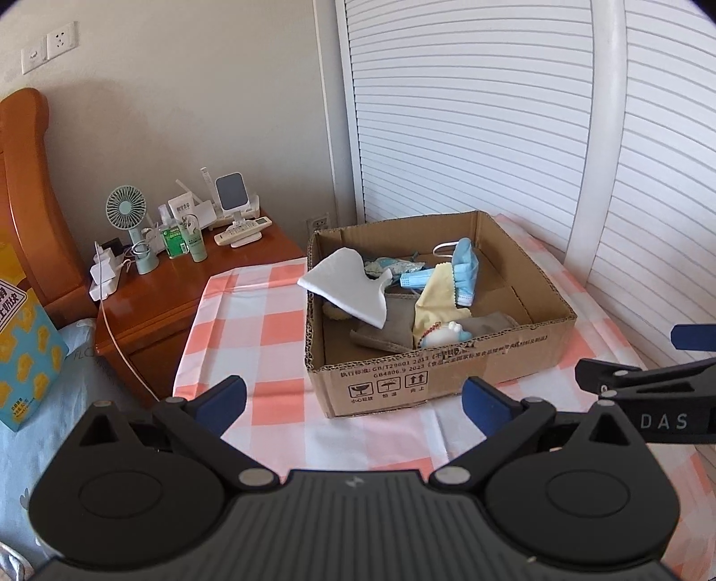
Looking at this photo, is pixel (x=348, y=412) or pixel (x=297, y=39) farther from where the picture was taken?
Answer: pixel (x=297, y=39)
What's the extra depth of pixel (x=503, y=162) beyond pixel (x=490, y=297)? Answer in millimetres.
Answer: 151 millimeters
What's the z-distance of pixel (x=564, y=246) from the camera? Answer in millimetres.
Answer: 481 millimeters
Estimate the distance between the camera and pixel (x=69, y=303). Answer in millimetres.
Answer: 558 millimeters
Quick one: depth of pixel (x=83, y=179)? Answer in millimetres.
Answer: 616 millimeters
